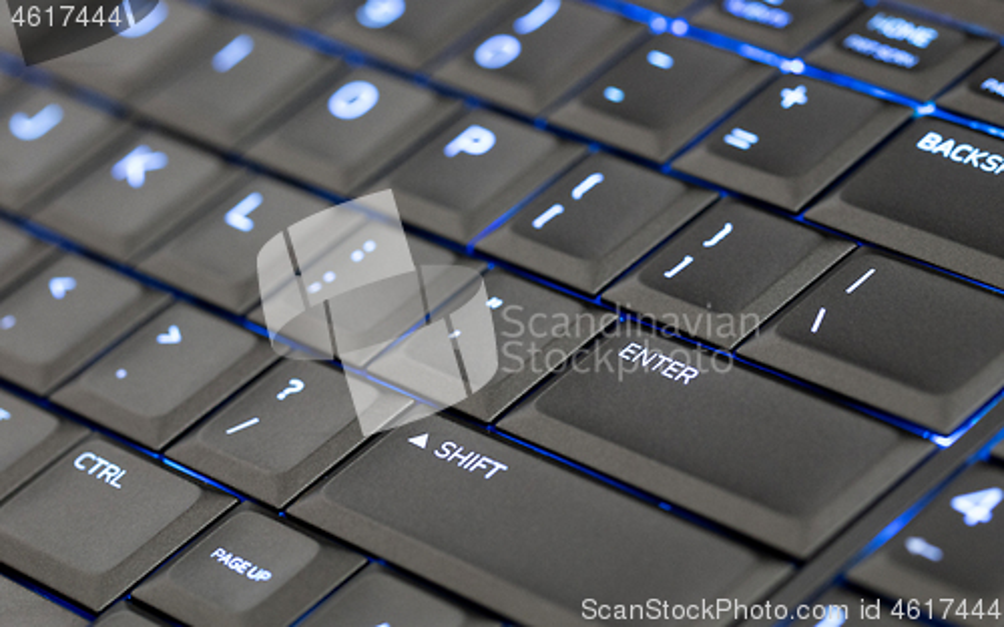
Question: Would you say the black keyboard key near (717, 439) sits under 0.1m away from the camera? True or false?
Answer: false

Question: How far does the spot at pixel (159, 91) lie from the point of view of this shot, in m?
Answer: I'd estimate 0.240m.

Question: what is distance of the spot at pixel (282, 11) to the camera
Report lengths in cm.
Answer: Roughly 24.5cm from the viewpoint.

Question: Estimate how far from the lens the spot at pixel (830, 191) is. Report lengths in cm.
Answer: About 20.6cm from the camera.

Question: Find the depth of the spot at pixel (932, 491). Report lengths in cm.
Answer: Around 18.1cm.

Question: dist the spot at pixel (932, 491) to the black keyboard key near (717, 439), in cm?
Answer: Around 2.3cm, point to point.

